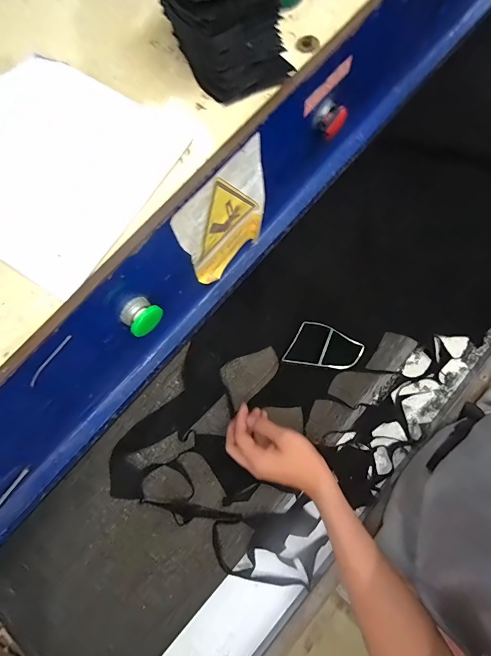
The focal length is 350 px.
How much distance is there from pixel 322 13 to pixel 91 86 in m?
0.26

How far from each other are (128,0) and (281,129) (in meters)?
0.23

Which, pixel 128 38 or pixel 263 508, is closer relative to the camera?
pixel 128 38

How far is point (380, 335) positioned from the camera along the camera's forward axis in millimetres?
551

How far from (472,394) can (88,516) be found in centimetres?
62.0

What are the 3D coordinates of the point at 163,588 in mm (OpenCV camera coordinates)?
(-118, 372, 500)

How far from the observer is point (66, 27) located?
15.74 inches

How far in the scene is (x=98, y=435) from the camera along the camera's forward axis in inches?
19.17

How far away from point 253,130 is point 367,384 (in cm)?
40.4

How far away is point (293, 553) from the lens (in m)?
0.51

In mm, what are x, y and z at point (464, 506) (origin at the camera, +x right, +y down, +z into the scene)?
(201, 165, 322)

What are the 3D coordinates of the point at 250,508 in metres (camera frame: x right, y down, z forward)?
(0.007, 0.266, 0.517)

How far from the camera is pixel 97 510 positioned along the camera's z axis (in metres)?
0.54

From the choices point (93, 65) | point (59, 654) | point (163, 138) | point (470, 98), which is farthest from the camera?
point (470, 98)

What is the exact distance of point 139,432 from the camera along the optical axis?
559mm

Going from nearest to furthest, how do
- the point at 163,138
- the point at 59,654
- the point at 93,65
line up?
the point at 163,138 → the point at 93,65 → the point at 59,654

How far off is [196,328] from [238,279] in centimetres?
9.4

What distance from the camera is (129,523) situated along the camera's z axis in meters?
0.53

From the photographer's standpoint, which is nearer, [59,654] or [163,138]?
[163,138]

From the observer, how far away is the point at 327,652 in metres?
1.28

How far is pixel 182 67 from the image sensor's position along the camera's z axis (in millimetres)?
371

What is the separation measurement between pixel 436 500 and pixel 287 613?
0.30 meters
